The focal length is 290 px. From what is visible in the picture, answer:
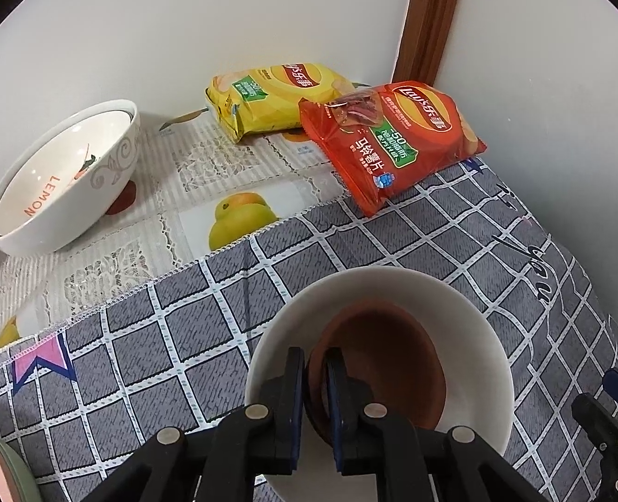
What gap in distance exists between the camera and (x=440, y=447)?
5.7 centimetres

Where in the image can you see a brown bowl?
[388,370]

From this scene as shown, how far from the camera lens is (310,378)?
0.315 feet

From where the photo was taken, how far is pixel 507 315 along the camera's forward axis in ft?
0.557

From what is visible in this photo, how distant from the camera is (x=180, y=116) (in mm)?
325

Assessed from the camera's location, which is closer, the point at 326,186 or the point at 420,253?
the point at 420,253

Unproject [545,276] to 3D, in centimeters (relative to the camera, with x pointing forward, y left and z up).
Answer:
(18.7, -20.8, -1.5)

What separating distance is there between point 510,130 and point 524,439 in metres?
0.426

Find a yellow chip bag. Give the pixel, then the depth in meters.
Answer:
(272, 96), 0.259 meters

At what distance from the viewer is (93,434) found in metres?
0.114

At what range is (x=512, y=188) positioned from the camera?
14.94 inches

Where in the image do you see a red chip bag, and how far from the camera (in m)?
[393,138], 0.220 m

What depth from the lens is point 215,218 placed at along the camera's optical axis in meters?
0.211

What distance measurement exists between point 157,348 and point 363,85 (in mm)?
479

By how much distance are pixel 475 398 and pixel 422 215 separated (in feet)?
0.547

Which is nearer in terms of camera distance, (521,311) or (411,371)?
(411,371)

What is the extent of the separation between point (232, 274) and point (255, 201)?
66mm

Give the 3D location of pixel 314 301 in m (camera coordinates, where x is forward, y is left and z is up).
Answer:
(0.123, -0.002, -0.022)

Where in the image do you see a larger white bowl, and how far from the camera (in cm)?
[481, 333], 11.9 cm

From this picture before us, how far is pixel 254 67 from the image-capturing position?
0.334 metres

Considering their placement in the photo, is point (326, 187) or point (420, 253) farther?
point (326, 187)
